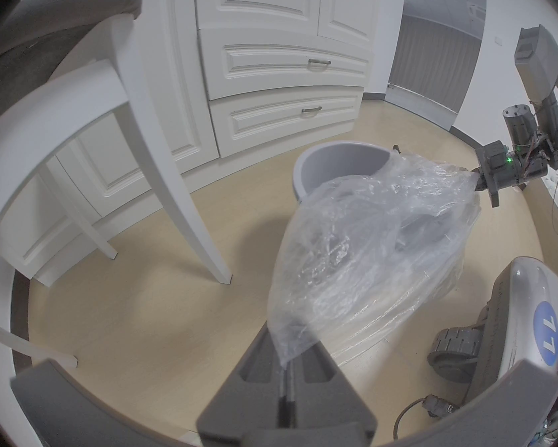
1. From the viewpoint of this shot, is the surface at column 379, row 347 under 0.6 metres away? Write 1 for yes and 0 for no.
1
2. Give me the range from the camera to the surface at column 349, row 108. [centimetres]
About 73.6 centimetres
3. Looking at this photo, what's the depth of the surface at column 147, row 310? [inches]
About 12.1 inches
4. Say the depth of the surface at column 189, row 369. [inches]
About 9.6 inches
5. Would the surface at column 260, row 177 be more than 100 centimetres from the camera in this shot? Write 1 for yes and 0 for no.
0
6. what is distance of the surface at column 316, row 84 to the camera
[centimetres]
About 52.1 centimetres
